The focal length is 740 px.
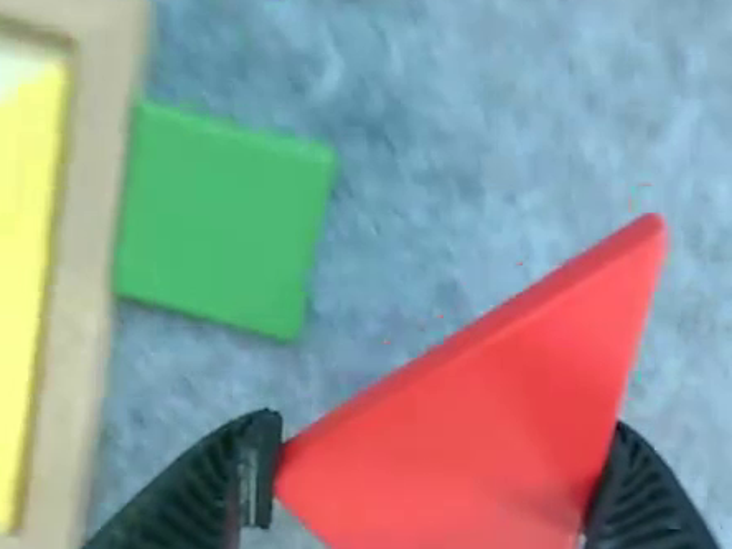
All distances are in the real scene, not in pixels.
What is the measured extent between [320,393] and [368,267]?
1.11 inches

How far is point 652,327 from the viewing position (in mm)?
142

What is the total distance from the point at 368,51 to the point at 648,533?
0.286ft

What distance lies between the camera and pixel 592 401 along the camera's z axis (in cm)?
10.6

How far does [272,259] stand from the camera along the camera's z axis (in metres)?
0.13

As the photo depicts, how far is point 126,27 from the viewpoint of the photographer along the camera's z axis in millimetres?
122

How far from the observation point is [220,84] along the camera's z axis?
132 mm

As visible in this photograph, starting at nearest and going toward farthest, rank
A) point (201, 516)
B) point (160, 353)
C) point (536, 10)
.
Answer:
1. point (201, 516)
2. point (536, 10)
3. point (160, 353)

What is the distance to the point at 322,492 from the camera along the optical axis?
0.370 ft

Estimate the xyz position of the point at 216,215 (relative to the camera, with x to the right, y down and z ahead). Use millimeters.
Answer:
(-26, -10, 131)

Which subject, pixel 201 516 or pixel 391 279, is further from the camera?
pixel 391 279

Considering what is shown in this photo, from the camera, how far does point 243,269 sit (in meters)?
0.13

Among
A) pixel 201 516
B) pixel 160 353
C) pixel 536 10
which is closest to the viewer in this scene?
pixel 201 516

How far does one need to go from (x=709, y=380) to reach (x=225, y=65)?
0.11 m

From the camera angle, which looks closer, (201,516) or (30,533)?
(201,516)

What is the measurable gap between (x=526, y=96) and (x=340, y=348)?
0.06 m

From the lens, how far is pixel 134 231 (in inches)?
5.22

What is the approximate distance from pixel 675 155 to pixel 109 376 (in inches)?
4.55

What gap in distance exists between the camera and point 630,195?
0.14 m

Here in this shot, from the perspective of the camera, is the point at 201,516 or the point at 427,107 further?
the point at 427,107

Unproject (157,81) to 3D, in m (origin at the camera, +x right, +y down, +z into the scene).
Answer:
(-0.036, -0.034, 0.132)

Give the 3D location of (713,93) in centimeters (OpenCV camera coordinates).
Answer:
(6.0, -3.1, 12.9)

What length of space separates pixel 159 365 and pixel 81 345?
0.052 ft
